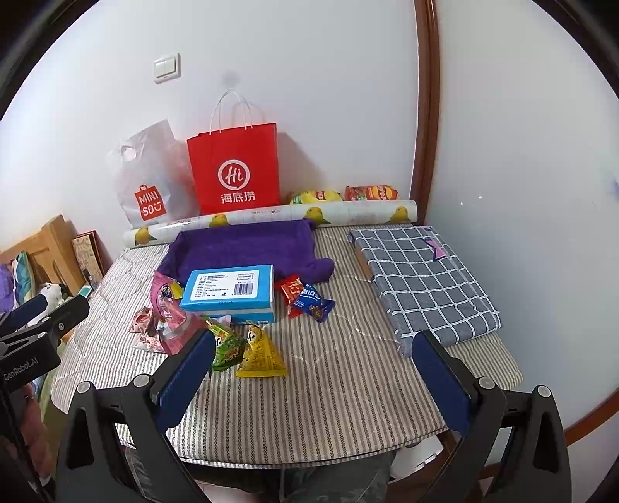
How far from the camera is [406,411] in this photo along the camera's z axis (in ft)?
0.842

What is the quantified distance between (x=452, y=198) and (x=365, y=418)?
634 millimetres

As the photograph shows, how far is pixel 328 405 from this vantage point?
270 mm

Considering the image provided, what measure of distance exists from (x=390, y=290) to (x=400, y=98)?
0.612 meters

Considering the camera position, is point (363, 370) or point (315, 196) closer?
point (363, 370)

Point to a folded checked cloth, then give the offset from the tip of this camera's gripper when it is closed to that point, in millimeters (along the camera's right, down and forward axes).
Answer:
[421, 278], offset (207, -7, 300)

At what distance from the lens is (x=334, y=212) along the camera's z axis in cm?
60.3

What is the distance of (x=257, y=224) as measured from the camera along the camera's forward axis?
1.919ft

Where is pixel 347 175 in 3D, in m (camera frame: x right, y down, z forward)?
(0.104, -0.281, 0.723)

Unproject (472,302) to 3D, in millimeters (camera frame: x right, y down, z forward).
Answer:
(295, 73, 372)

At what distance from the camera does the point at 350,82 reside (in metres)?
0.545

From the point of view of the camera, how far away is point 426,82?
0.520 metres

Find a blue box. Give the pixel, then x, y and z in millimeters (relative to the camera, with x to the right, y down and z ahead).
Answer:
(230, 288), at (-134, 40, 361)

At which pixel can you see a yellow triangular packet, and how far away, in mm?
(261, 354), 292 mm

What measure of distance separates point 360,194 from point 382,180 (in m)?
0.123

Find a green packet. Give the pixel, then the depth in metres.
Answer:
(226, 344), 0.282 metres

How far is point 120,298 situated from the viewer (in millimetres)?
407

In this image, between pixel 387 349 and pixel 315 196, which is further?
pixel 315 196

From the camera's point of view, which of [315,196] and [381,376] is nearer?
[381,376]

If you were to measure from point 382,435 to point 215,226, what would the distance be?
57.0 centimetres

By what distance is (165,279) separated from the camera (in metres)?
0.354
